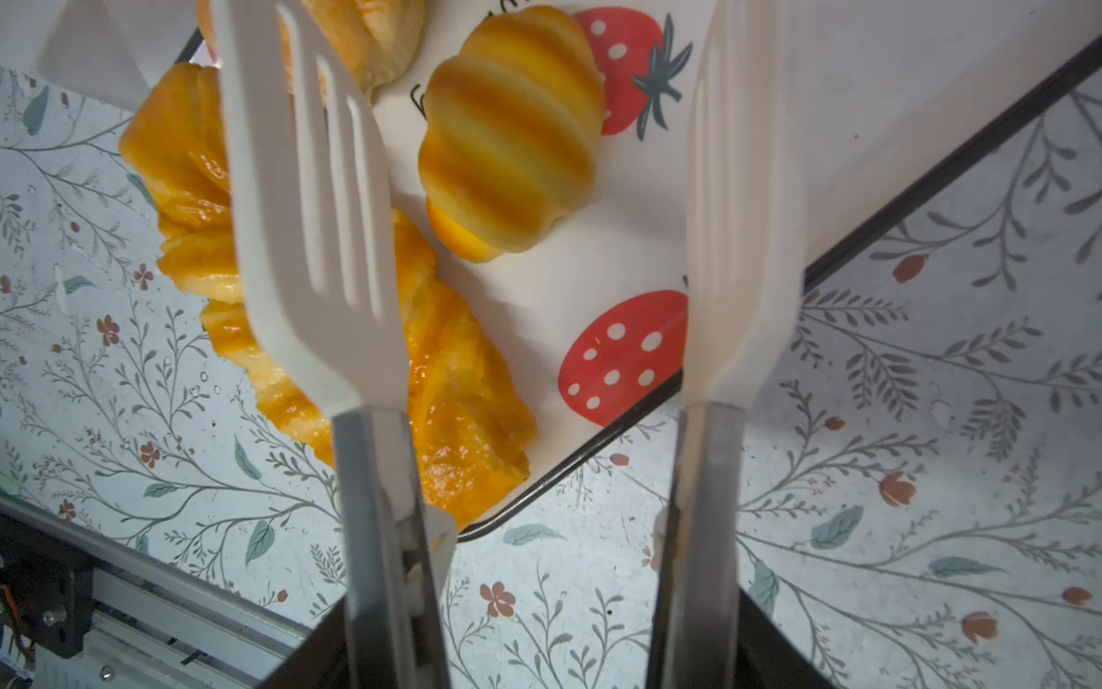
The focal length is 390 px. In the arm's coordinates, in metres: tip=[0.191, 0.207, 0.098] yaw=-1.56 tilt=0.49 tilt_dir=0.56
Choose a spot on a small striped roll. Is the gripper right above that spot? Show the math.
Small striped roll: at (512, 131)
Going straight down, the gripper lands at: (587, 457)
Gap right in the image ≈ -0.018 m
Gap up in the image ≈ 0.109 m
Image right, in the arm's axes = (cos(yaw), sin(yaw)) = (cos(-1.56), sin(-1.56)) = (0.011, -1.000)
Image up, in the arm's axes = (-sin(yaw), cos(yaw)) = (1.000, 0.011)
Move = gap right × image right + gap up × image up = -0.018 × (0.011, -1.000) + 0.109 × (1.000, 0.011) = (0.109, 0.019) m
Goal = tip + move = (0.191, 0.207) + (0.109, 0.019) = (0.300, 0.226) m
Distance to move = √(0.109² + 0.019²) = 0.111 m
Lined up (within 0.02 m)? 0.111 ≥ 0.02, so no
